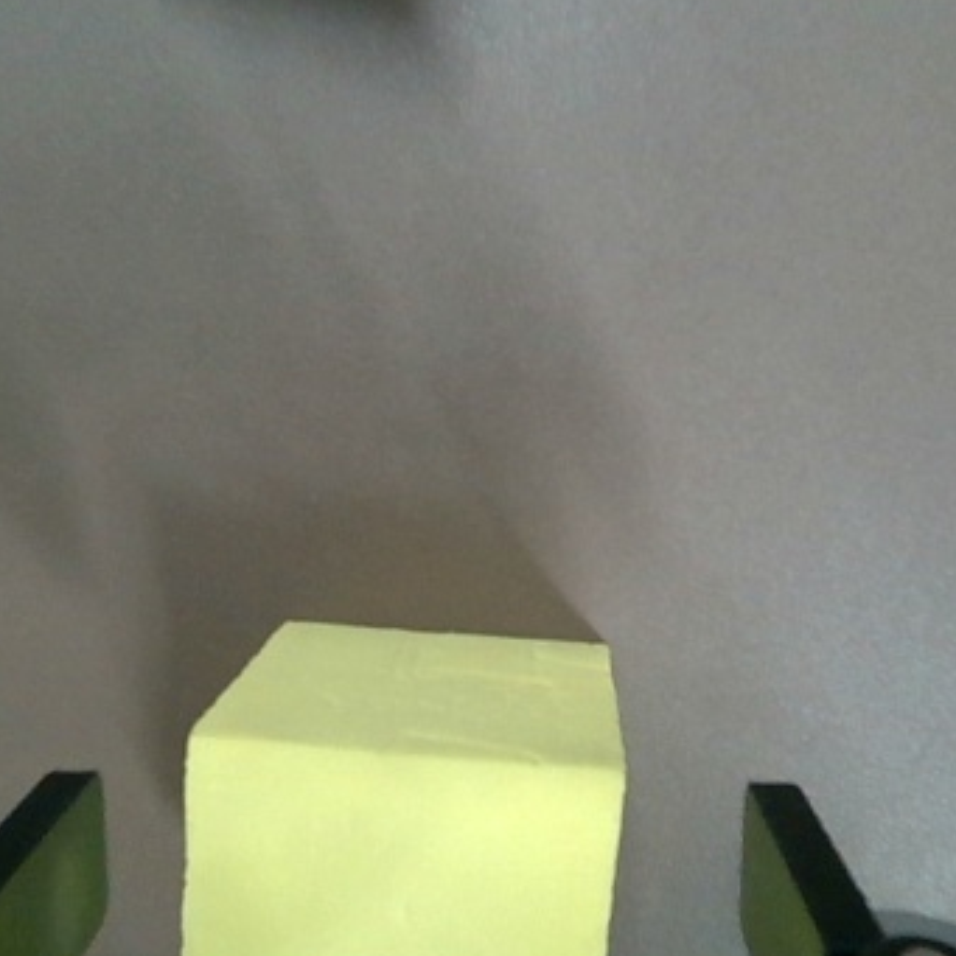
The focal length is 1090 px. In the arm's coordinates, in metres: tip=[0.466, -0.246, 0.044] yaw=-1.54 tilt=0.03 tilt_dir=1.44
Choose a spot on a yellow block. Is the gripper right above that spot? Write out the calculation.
Yellow block: at (405, 862)
Going straight down, the gripper lands at: (425, 837)
Offset right in the image ≈ -0.003 m
Offset up in the image ≈ 0.000 m
Image right, in the arm's axes = (cos(yaw), sin(yaw)) = (cos(-1.54), sin(-1.54)) = (0.031, -1.000)
Image up, in the arm's axes = (-sin(yaw), cos(yaw)) = (1.000, 0.031)
Move = offset right * image right + offset up * image up = -0.003 * (0.031, -1.000) + 0.000 * (1.000, 0.031) = (0.000, 0.003) m
Goal = tip + move = (0.466, -0.246) + (0.000, 0.003) = (0.466, -0.243) m
Distance to move = sqrt(0.000^2 + 0.003^2) = 0.003 m
Lined up (within 0.02 m)? 0.003 < 0.02, so yes
